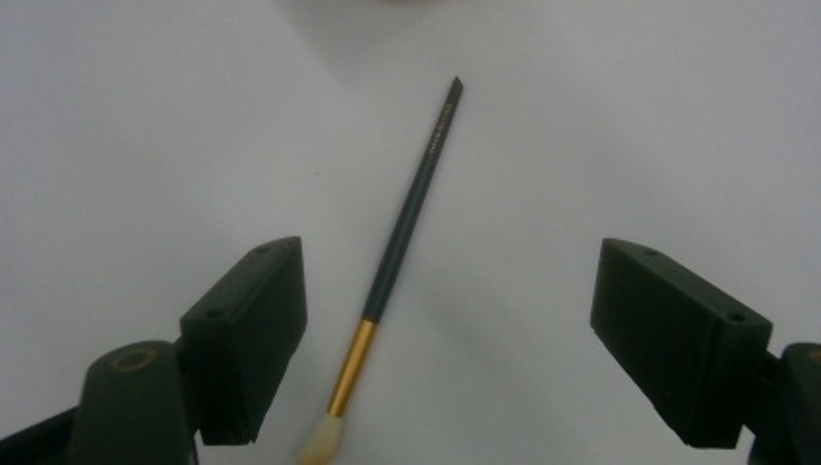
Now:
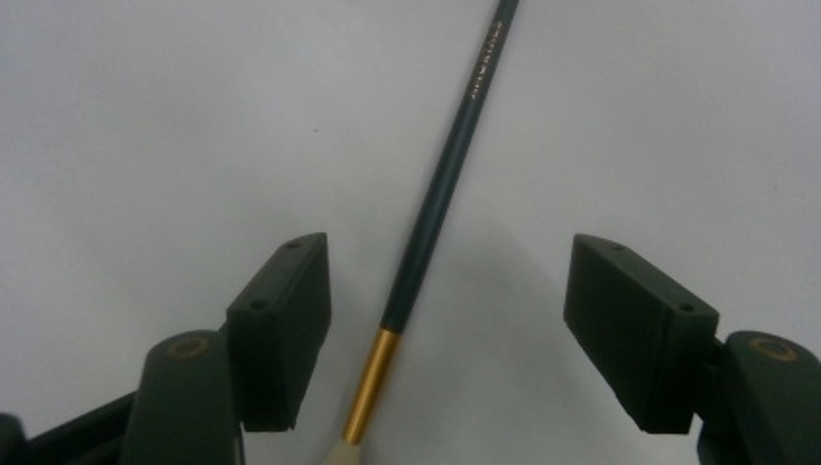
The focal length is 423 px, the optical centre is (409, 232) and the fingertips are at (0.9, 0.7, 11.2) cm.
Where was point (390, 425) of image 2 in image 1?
[368, 404]
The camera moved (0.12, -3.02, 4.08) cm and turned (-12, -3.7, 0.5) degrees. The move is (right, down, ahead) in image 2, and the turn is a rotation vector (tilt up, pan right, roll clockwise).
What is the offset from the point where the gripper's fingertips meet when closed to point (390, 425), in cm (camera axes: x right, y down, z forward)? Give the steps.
Same point in image 1: (368, 404)
Lens distortion: small
With the camera's turn undone = (368, 404) rotated by (12, 3.7, -0.5) degrees = (398, 307)
Shift in y = 307 - 425 = -118 px
Pixels from centre = 307 - 232 = 75 px
Depth = (focal length * move down - pixels from centre * move ahead) / shift = (423 * (-3.02) - 75 * 4.08) / (-118) = (-1277.46 - 306) / (-118) = -1583.46 / (-118) = 13.4 cm
Right of the camera = (x - centre x) * depth / focal length = (390 - 409) * 13.4 / 423 = -0.6 cm
Down from the camera = (y - centre y) * depth / focal length = (425 - 232) * 13.4 / 423 = 6.1 cm
Offset = (right, down, depth) - fingertips = (-0.6, 6.1, 13.4) - (0.9, 0.7, 11.2) = (-1.5, 5.4, 2.2) cm
Between the fingers? no
